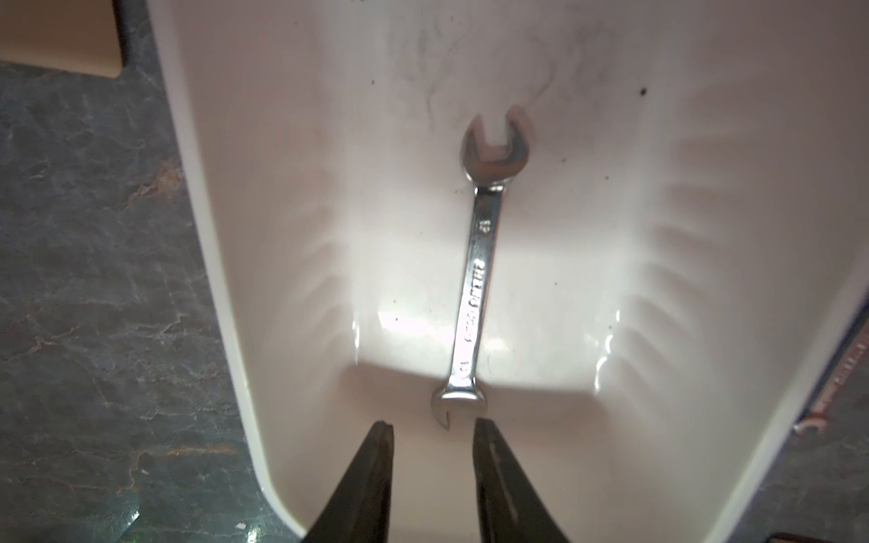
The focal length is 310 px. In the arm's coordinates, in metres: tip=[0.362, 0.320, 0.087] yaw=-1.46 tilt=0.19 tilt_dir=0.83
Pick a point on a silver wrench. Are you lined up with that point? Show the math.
Silver wrench: pixel (477, 281)
Going straight down, the gripper lands at: (447, 329)
Gap right in the image ≈ 0.014 m
Gap up in the image ≈ 0.025 m
Image right, in the arm's axes = (cos(yaw), sin(yaw)) = (cos(-1.46), sin(-1.46)) = (0.111, -0.994)
Image up, in the arm's axes = (-sin(yaw), cos(yaw)) = (0.994, 0.111)
Move = gap right × image right + gap up × image up = 0.014 × (0.111, -0.994) + 0.025 × (0.994, 0.111) = (0.026, -0.011) m
New position = tip + move = (0.362, 0.320) + (0.026, -0.011) = (0.388, 0.309) m
Length of the move = √(0.026² + (-0.011)²) = 0.028 m
Lined up (within 0.02 m)? 0.028 ≥ 0.02, so no
